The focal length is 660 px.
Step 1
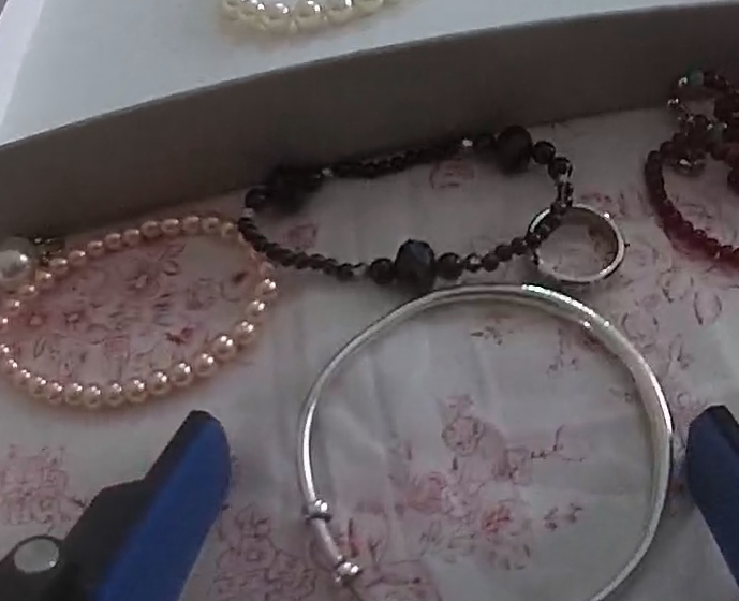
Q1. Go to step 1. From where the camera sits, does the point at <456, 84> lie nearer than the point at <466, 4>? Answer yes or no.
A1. Yes.

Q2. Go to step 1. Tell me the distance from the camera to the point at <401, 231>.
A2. Approximately 14.8 cm.

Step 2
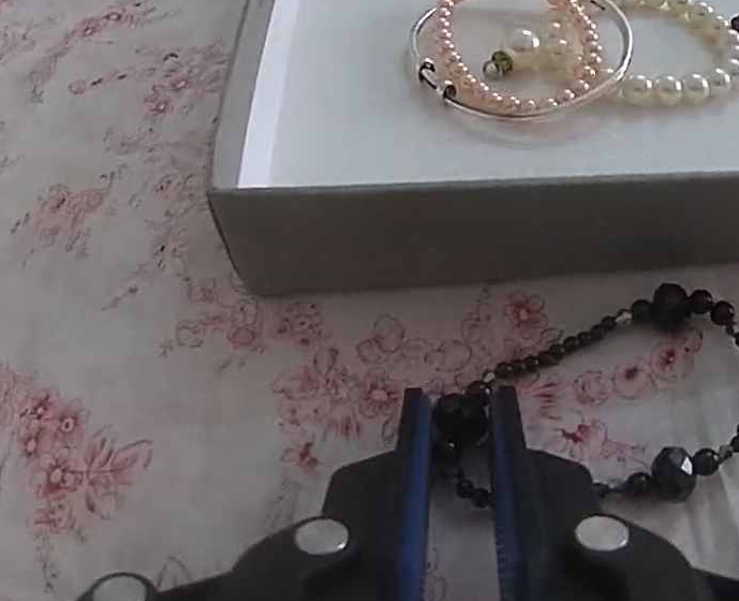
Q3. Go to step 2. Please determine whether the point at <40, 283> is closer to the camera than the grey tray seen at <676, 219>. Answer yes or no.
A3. No.

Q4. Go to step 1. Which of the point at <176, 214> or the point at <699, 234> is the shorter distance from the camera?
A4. The point at <699, 234>.

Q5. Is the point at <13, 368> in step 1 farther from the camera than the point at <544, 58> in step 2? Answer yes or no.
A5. No.

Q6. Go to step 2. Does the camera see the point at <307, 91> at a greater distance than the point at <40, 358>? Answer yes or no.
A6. Yes.

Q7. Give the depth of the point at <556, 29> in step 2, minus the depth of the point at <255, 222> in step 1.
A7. 3.6 cm.

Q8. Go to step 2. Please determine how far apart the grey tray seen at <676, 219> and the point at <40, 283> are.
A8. Approximately 15.8 cm.

